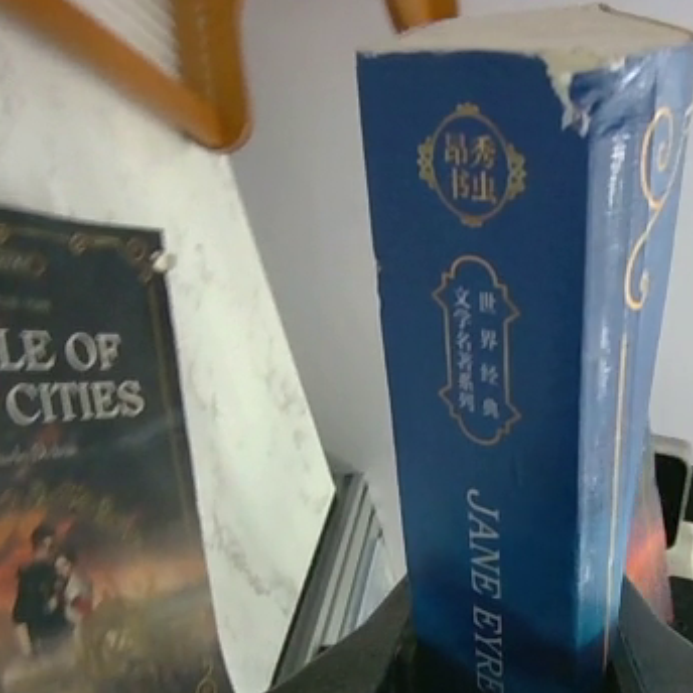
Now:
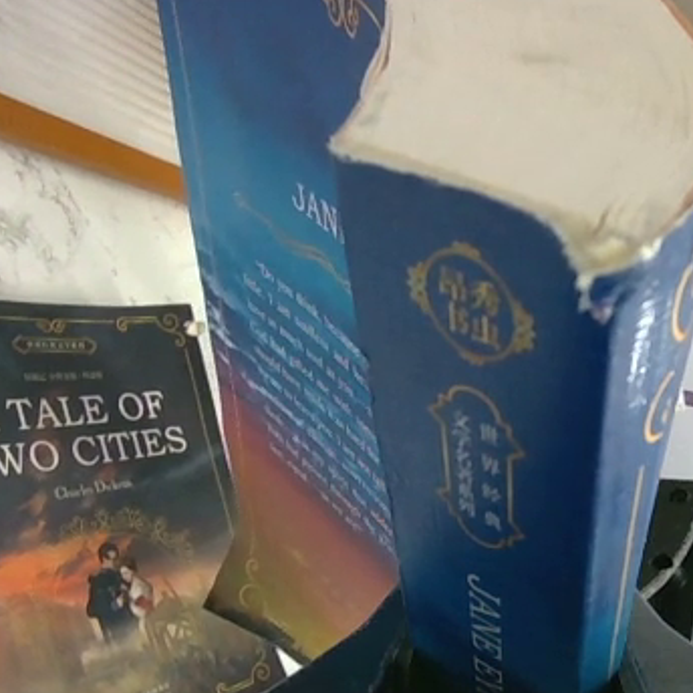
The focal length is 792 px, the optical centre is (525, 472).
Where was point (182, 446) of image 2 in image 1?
[138, 407]
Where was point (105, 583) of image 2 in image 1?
[37, 578]
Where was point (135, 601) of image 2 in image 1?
[72, 602]
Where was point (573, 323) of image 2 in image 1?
moved
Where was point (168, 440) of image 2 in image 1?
[122, 398]
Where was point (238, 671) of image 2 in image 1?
[182, 690]
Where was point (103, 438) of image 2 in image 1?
[46, 388]
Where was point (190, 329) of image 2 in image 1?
[158, 262]
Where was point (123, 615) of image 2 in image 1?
[56, 621]
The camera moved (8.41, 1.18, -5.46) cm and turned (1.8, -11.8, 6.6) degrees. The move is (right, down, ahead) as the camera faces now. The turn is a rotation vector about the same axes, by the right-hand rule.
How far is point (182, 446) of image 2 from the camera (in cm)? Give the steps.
In image 1: (138, 407)
Lens distortion: small
Corrected for the turn = (138, 407) rotated by (-1.8, 11.8, -6.6) degrees = (321, 468)
Disparity in x = 321 - 182 = 139 px
Pixels from centre = 321 - 525 = -204 px
Depth = (focal length * move right - pixels from centre * move ahead) / disparity = (792 * 8.41 - (-204) * (-5.46)) / 139 = (6660.72 - 1113.84) / 139 = 5546.88 / 139 = 39.9 cm
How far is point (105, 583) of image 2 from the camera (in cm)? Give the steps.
In image 1: (37, 578)
Lens distortion: small
Corrected for the turn = (37, 578) rotated by (-1.8, 11.8, -6.6) degrees = (252, 634)
Disparity in x = 252 - 105 = 147 px
Pixels from centre = 252 - 525 = -273 px
Depth = (focal length * move right - pixels from centre * move ahead) / disparity = (792 * 8.41 - (-273) * (-5.46)) / 147 = (6660.72 - 1490.58) / 147 = 5170.14 / 147 = 35.2 cm
